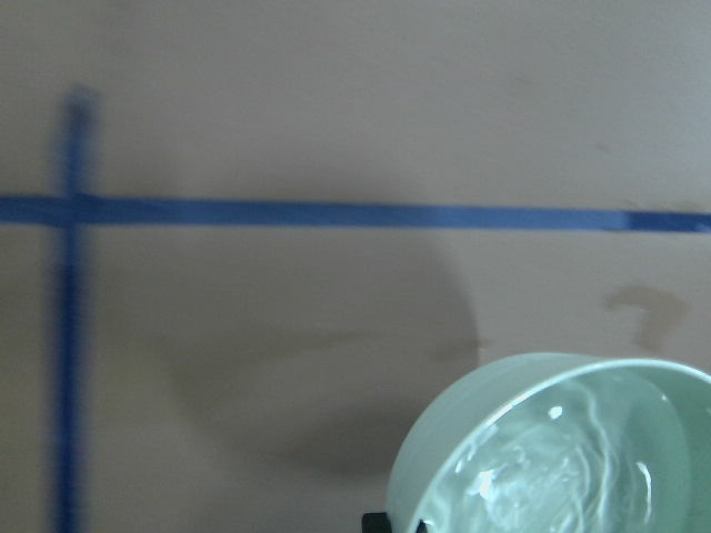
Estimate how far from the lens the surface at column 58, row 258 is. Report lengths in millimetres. 173mm
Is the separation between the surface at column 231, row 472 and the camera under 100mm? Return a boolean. false
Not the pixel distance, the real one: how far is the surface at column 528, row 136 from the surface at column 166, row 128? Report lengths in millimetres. 145mm
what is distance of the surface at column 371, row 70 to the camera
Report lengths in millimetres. 196mm
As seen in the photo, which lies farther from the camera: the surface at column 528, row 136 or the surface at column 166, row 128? the surface at column 528, row 136
